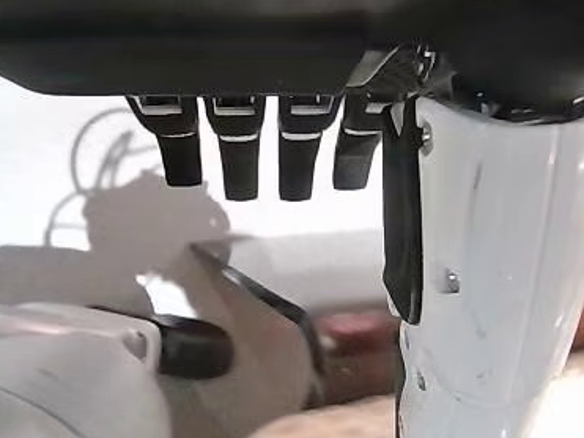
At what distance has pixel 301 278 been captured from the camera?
0.611 metres

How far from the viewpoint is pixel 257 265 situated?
23.38 inches

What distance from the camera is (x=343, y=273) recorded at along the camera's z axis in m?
0.628

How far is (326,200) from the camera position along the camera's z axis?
0.623 metres

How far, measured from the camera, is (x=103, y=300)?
53.8cm
